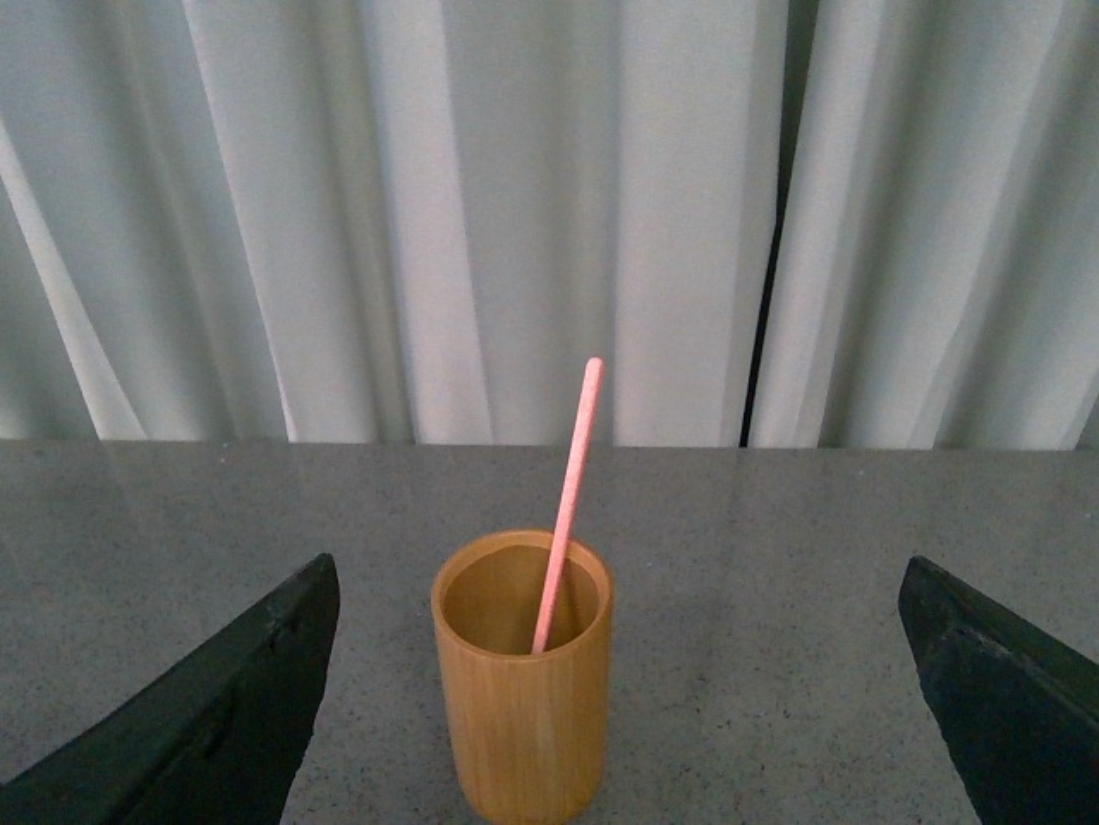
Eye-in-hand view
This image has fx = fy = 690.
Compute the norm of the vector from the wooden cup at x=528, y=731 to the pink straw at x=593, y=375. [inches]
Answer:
approximately 6.3 inches
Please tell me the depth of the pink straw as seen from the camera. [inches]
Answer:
approximately 12.5 inches
